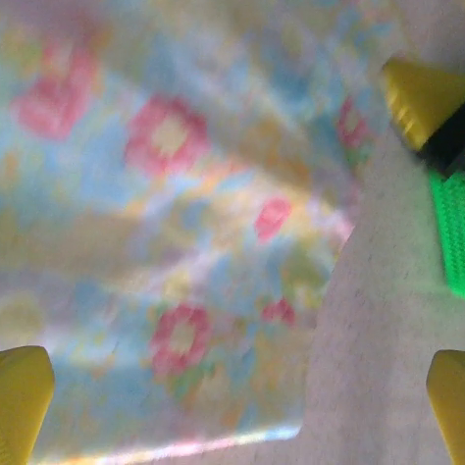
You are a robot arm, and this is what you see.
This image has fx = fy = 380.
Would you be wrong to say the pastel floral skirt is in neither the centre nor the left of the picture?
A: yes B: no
A
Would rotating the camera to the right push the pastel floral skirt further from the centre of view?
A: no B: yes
B
